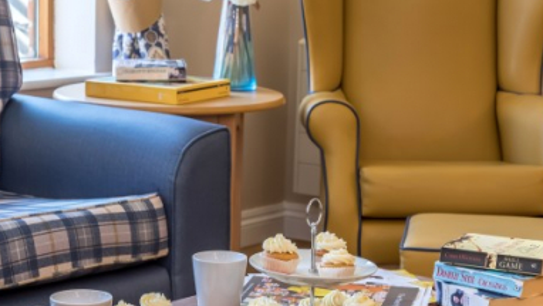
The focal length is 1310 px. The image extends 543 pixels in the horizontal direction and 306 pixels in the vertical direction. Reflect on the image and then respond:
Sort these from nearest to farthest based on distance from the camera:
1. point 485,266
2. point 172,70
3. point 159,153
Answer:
1. point 485,266
2. point 159,153
3. point 172,70

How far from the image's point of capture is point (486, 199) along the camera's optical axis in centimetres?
330

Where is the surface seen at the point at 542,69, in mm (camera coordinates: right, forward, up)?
(751, 3661, 233)

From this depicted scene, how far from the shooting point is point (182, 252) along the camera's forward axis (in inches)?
106

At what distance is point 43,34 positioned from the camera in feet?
12.9

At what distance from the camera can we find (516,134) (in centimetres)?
355

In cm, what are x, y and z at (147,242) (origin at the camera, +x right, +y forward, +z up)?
(-25, 264, -18)

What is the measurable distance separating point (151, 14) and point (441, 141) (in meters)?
0.90

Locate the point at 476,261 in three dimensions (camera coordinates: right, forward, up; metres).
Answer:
(0.34, 2.18, -0.18)

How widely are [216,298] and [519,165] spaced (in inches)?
61.7

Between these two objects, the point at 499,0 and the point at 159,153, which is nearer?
the point at 159,153

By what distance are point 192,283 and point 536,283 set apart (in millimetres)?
860

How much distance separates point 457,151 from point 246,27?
709 millimetres

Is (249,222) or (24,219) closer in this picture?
(24,219)

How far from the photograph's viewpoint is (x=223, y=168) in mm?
2747

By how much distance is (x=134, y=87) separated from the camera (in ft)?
10.7

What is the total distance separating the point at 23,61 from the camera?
3.86 metres

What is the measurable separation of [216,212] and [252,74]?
0.83 m

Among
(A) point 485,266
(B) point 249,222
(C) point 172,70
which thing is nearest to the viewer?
(A) point 485,266

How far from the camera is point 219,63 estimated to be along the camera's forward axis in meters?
3.50

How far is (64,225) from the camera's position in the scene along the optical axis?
98.9 inches

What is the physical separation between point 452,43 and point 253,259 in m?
1.78

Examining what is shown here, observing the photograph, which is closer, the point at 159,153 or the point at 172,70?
the point at 159,153
